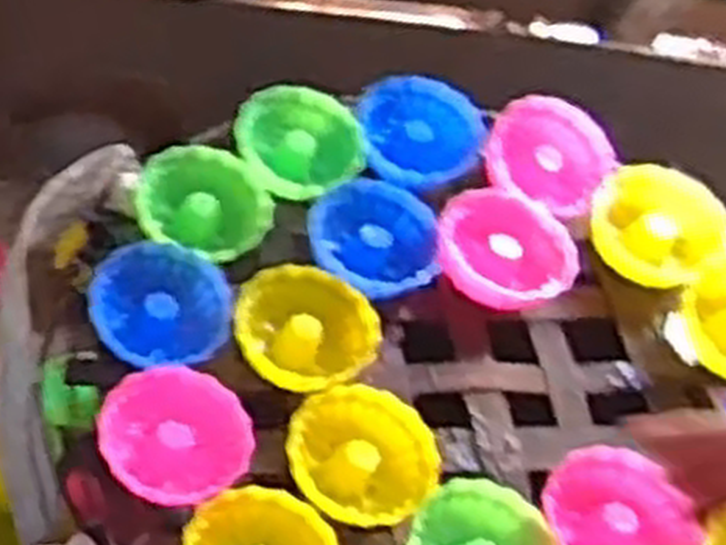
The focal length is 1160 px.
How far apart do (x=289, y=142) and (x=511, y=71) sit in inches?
14.31

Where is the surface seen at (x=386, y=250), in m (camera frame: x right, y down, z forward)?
(0.009, -0.010, 0.594)

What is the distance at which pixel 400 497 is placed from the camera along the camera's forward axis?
0.519m

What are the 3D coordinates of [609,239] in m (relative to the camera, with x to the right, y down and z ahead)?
(0.115, -0.015, 0.629)

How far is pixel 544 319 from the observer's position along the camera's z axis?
1.974ft

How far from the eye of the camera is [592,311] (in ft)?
1.995

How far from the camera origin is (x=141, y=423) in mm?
499

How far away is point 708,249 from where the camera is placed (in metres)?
0.630

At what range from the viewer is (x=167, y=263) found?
0.531m

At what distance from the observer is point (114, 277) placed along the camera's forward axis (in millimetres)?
522

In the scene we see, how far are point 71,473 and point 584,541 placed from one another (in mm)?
219

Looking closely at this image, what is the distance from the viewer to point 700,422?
413mm

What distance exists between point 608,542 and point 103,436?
215 millimetres

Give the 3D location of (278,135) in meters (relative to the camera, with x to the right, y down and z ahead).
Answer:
(-0.044, -0.069, 0.604)

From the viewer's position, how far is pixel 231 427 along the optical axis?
1.619 ft

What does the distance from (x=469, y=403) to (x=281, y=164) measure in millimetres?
149
